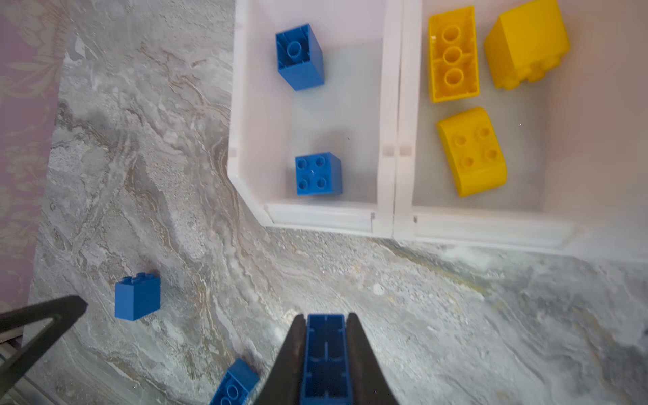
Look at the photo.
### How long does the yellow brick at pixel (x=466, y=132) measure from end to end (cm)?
6 centimeters.

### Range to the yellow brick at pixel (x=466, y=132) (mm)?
176 millimeters.

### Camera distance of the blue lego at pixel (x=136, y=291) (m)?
0.27 meters.

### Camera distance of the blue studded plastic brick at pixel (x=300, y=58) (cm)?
20 centimeters.

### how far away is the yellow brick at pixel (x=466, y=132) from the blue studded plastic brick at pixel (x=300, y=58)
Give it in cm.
15 centimeters.

